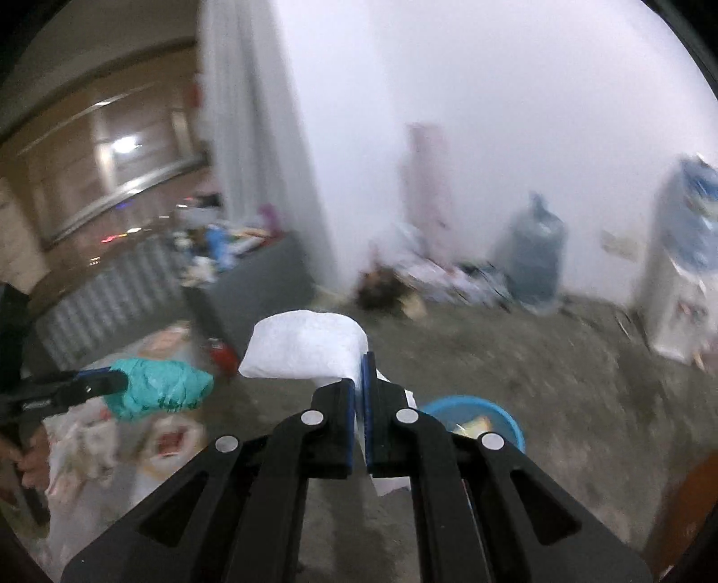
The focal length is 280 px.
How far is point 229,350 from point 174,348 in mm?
664

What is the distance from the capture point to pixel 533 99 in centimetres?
76.2

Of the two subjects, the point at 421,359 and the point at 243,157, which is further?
the point at 243,157

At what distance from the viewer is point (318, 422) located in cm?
7.5

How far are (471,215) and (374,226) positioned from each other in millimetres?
522

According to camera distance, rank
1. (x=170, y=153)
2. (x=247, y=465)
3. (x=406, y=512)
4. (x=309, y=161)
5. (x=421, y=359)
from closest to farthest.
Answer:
(x=247, y=465) → (x=406, y=512) → (x=421, y=359) → (x=309, y=161) → (x=170, y=153)

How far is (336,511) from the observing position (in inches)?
21.65

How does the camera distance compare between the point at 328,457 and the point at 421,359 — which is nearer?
the point at 328,457

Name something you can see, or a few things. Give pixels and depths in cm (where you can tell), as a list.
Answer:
- dark cabinet [251, 287]: 111.6 cm
- white dispenser [677, 278]
- white paper tissue [305, 350]
- blue basin [489, 415]: 49.9 cm

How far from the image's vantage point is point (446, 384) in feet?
2.754

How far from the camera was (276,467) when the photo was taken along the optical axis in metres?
0.057

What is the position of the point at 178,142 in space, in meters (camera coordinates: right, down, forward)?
(-1.612, -1.392, 1.826)

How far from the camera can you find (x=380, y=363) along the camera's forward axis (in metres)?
0.998

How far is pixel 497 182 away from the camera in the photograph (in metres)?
1.097

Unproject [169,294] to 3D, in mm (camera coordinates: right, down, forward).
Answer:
(-1682, -17, 2076)

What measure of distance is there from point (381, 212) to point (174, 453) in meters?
1.429

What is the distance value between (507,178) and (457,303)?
642mm

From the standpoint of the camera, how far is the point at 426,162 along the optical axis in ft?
3.739
